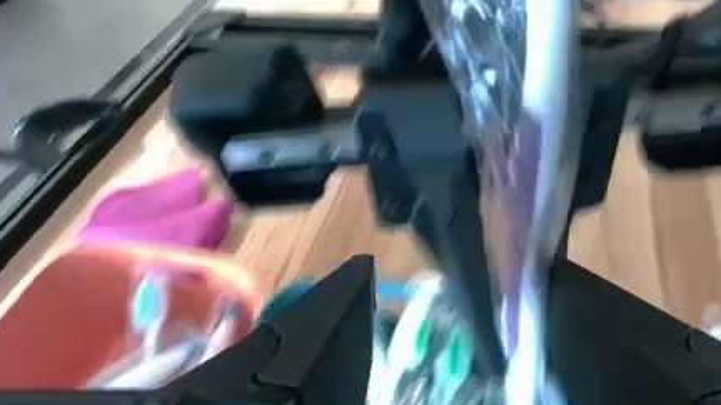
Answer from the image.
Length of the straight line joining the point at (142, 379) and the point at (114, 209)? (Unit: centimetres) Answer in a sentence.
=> My estimate is 21.3 centimetres.
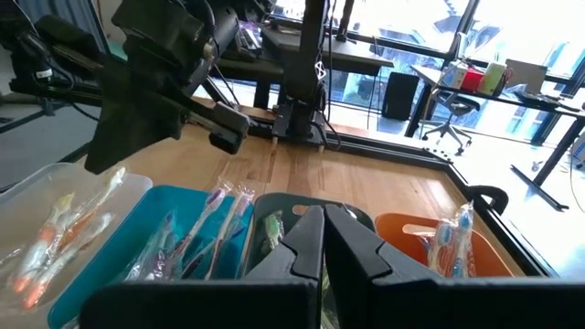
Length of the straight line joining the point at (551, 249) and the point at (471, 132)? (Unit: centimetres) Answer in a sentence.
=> My estimate is 208.6 centimetres.
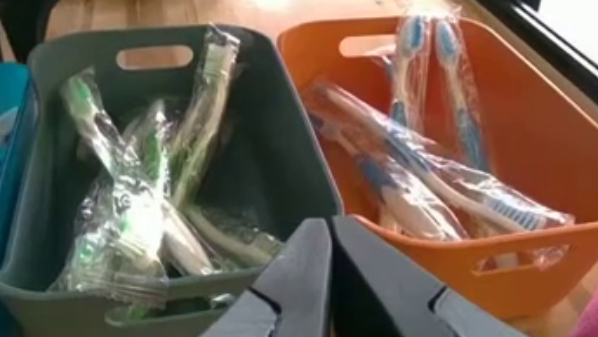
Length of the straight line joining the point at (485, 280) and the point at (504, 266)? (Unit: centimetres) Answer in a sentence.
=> My estimate is 1.9 centimetres.
